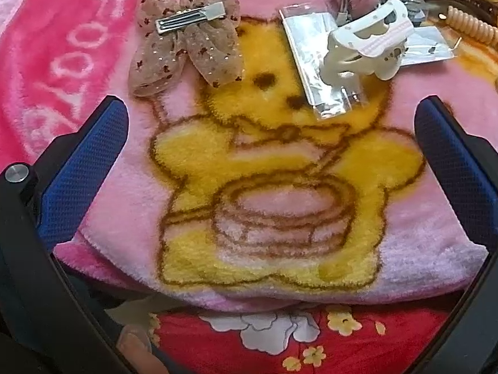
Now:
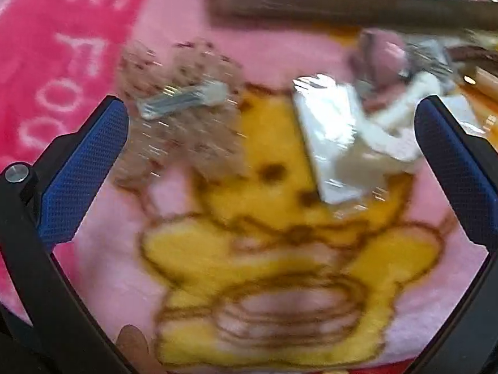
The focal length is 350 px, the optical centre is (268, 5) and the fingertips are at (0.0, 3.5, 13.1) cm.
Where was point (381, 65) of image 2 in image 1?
out of view
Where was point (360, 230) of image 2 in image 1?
[342, 131]
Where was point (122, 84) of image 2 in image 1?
[141, 18]
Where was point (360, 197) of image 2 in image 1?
[341, 101]
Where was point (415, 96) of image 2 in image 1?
[382, 13]
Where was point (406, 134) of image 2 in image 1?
[373, 39]
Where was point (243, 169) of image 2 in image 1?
[239, 71]
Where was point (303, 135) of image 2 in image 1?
[292, 51]
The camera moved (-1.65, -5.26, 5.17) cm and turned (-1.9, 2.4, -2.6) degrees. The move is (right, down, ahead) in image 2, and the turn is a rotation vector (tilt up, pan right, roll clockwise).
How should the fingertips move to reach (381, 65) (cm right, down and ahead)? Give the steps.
In image 1: out of view, so can't triangulate
Estimated depth ≈ 22.5 cm
Right of the camera ≈ 7.6 cm
Down from the camera ≈ 4.1 cm
From the fingertips = (right, down, depth) - fingertips = (7.6, 4.1, 22.5) - (0.0, 3.5, 13.1) = (7.6, 0.6, 9.4) cm
If I closed now, would that point be between the fingertips? no
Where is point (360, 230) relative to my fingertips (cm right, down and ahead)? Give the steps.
In image 1: (342, 131)
Lens distortion: too large to triangulate
Estimated depth ≈ 16.7 cm
Right of the camera ≈ 5.3 cm
Down from the camera ≈ 13.0 cm
From the fingertips = (right, down, depth) - fingertips = (5.3, 13.0, 16.7) - (0.0, 3.5, 13.1) = (5.3, 9.5, 3.6) cm
If I closed now, would that point be between the fingertips? no
